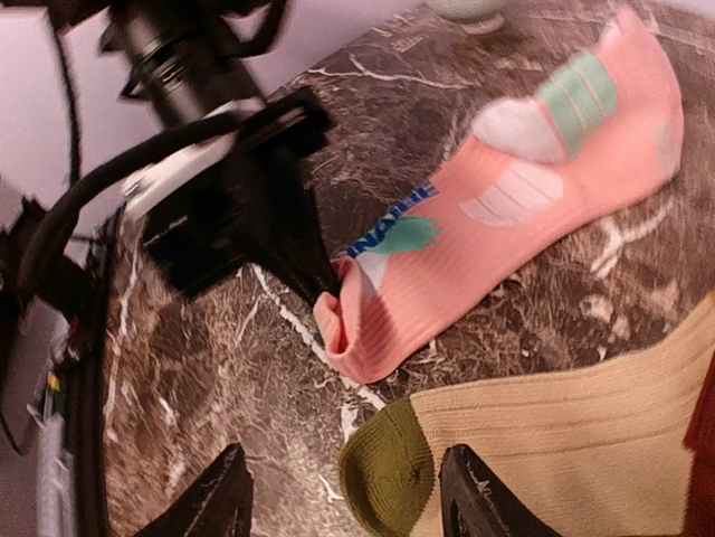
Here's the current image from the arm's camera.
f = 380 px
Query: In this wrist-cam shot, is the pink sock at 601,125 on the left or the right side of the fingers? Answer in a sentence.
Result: In this image, the pink sock at 601,125 sits on the gripper's right.
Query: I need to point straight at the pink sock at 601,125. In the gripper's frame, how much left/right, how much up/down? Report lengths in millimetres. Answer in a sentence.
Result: The in-plane displacement from the gripper axis to the pink sock at 601,125 amounts to 137 millimetres right and 86 millimetres up.
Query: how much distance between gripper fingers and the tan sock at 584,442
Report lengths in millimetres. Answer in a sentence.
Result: From the end effector fingertips to the tan sock at 584,442 it is 94 millimetres.
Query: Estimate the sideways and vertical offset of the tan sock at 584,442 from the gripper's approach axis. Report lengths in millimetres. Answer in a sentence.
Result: In the gripper's own frame, pointing the fingers straight at the tan sock at 584,442 calls for a shift of 90 millimetres right and 22 millimetres down.
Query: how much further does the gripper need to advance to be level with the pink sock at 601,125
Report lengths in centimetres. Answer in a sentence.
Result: The forward offset of the pink sock at 601,125 from the gripper's fingertips along the gripper's pointing direction is 12.1 centimetres.
